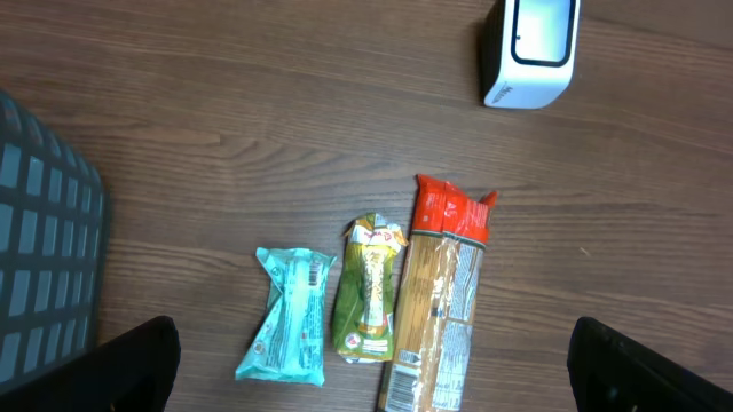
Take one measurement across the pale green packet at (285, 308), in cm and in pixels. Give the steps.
Actual size ~ 12.1 cm
Endpoints: (279, 381), (291, 250)
Size in pixels = sqrt((291 - 279)**2 + (381 - 250)**2) = 132 px
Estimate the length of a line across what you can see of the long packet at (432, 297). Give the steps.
Actual size ~ 7.6 cm
Endpoints: (400, 292), (474, 305)
Size in pixels = sqrt((474 - 400)**2 + (305 - 292)**2) = 75 px
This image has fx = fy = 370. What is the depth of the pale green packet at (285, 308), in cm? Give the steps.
Depth = focal length * actual size / size in pixels = 370 * 12.1 / 132 = 33.9 cm
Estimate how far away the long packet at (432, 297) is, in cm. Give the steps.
Depth = focal length * actual size / size in pixels = 370 * 7.6 / 75 = 37.5 cm
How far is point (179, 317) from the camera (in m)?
0.36
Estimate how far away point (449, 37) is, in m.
0.47
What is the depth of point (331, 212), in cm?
40.6
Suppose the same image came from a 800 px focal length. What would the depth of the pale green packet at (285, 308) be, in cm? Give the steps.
Depth = focal length * actual size / size in pixels = 800 * 12.1 / 132 = 73.3 cm
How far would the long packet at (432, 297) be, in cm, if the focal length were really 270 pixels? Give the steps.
Depth = focal length * actual size / size in pixels = 270 * 7.6 / 75 = 27.4 cm
